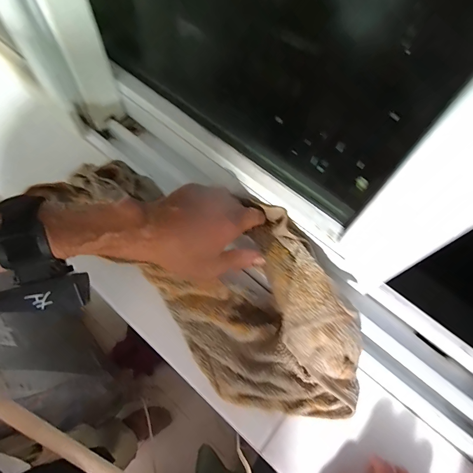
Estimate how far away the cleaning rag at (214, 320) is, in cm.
32.8
